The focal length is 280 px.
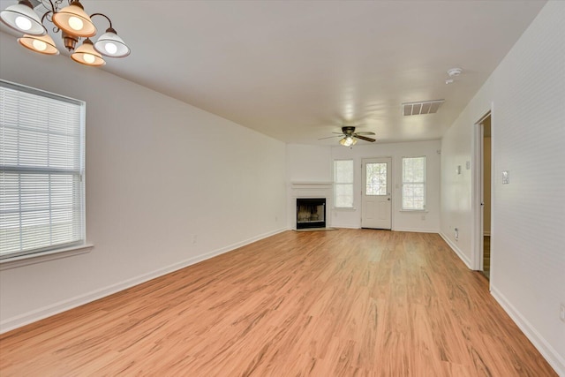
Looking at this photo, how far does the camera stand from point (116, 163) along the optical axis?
3.21 m

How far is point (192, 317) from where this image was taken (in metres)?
2.59

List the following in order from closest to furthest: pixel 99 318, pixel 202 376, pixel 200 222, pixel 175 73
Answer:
pixel 202 376 < pixel 99 318 < pixel 175 73 < pixel 200 222

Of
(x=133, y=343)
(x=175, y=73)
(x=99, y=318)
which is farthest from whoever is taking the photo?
(x=175, y=73)

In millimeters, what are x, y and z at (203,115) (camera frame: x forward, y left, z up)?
(4578, 1312, 1217)

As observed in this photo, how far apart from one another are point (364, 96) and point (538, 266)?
8.73ft

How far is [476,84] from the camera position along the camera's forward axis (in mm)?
3381

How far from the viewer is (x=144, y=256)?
3.55 metres

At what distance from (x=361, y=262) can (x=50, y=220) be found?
158 inches

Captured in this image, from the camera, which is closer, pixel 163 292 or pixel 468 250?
pixel 163 292

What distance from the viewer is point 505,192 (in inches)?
107

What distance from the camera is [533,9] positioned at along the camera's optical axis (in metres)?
1.96

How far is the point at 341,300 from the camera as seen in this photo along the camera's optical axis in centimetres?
294

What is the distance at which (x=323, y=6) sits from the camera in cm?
195

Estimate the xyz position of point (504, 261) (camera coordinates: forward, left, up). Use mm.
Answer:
(2764, -2226, -735)

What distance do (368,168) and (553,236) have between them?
6232mm

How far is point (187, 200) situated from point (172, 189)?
343mm

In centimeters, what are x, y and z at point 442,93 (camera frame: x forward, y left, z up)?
(368, -214, 127)

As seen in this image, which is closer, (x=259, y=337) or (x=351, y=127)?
(x=259, y=337)

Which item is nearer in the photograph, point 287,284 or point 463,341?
point 463,341

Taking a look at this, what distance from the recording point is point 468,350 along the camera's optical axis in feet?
6.64

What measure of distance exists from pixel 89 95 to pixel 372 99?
3.48m

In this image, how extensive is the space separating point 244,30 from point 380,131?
451cm
